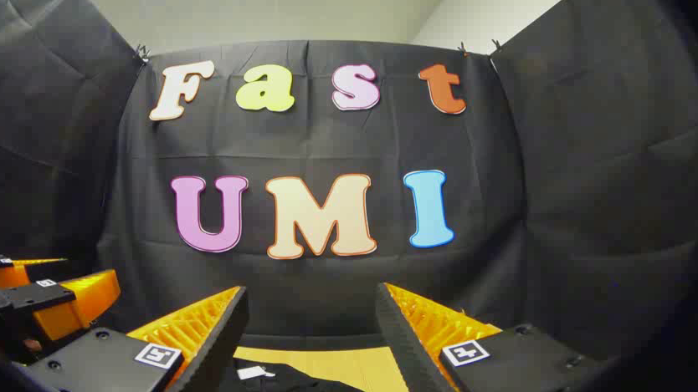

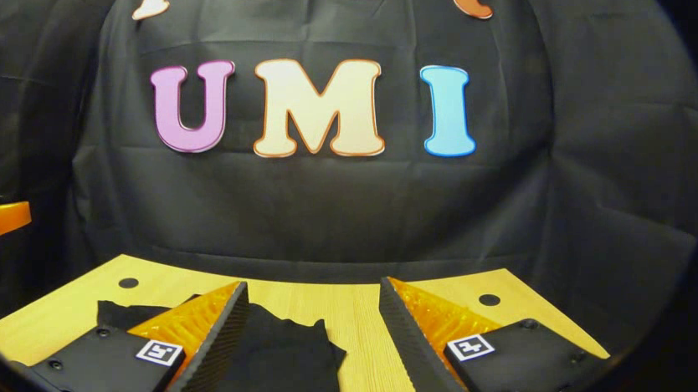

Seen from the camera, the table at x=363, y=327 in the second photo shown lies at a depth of four hundred sixty-nine millimetres.
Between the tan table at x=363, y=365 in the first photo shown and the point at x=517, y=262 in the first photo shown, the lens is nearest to the tan table at x=363, y=365 in the first photo shown.
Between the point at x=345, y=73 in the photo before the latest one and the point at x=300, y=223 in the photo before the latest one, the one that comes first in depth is the point at x=300, y=223 in the photo before the latest one.
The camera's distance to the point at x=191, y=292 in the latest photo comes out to five hundred eighteen millimetres.
